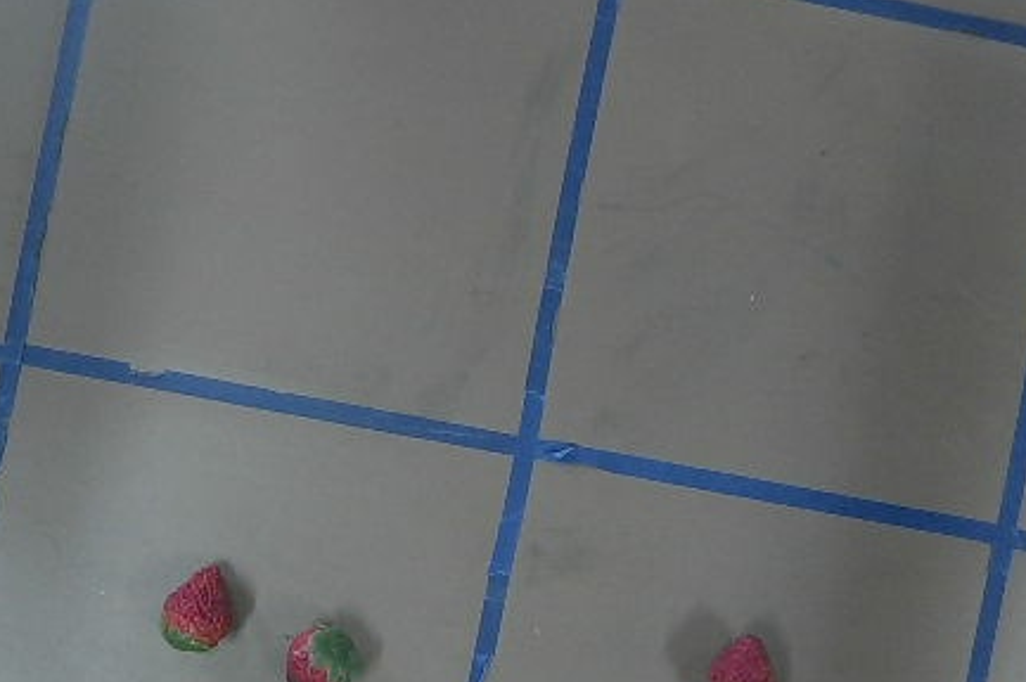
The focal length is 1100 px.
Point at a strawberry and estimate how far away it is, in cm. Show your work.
Position in the image: (195, 616)
Endpoints: (162, 631), (228, 598)
Size in the image = √((228 − 162)² + (631 − 598)²) = 74 px
Real size ≈ 3.2 cm
Depth = focal length × real size ÷ size in the image = 1100 × 3.2 ÷ 74 = 47.6 cm
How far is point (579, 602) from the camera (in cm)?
52.4
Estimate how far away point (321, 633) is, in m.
0.499
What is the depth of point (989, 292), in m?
0.529
